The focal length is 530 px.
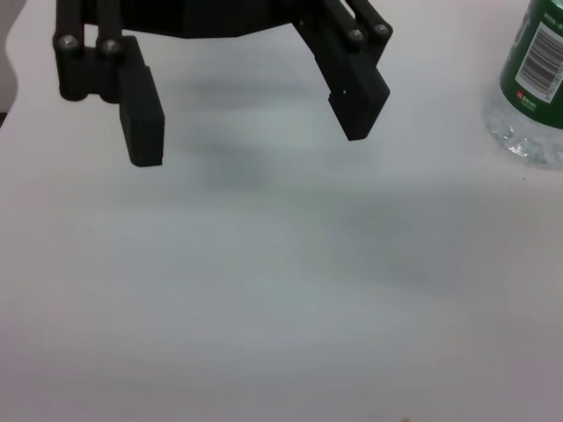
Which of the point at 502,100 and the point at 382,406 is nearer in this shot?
the point at 382,406

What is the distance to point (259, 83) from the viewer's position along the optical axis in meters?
0.313

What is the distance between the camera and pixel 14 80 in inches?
12.09

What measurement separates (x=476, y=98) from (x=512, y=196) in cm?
7.3

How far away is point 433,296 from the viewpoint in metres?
0.232

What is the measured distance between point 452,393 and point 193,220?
0.441ft

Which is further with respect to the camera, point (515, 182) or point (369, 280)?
point (515, 182)

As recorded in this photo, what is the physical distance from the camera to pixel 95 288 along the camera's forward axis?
0.230 m

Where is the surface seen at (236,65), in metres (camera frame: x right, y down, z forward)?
(-0.031, -0.089, 0.323)

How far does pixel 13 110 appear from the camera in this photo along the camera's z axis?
292 millimetres

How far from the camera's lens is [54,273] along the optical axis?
0.764ft

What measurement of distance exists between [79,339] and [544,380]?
18.5 centimetres

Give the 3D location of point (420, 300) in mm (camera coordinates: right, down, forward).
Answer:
(57, 38, 230)

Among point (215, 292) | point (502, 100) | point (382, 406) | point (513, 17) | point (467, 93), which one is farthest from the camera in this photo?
point (513, 17)

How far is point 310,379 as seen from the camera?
20.8 centimetres

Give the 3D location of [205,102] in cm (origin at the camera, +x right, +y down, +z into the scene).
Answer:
(-4.7, -6.2, 30.2)

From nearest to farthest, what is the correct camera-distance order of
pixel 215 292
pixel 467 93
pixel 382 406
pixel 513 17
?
1. pixel 382 406
2. pixel 215 292
3. pixel 467 93
4. pixel 513 17

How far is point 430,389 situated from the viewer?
0.207 metres

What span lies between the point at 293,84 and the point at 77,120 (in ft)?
0.399

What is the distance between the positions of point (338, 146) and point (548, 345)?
0.136 m

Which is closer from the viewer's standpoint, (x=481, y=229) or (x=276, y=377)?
(x=276, y=377)

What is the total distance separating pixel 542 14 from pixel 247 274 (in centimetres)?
16.8

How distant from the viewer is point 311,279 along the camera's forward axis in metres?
0.235
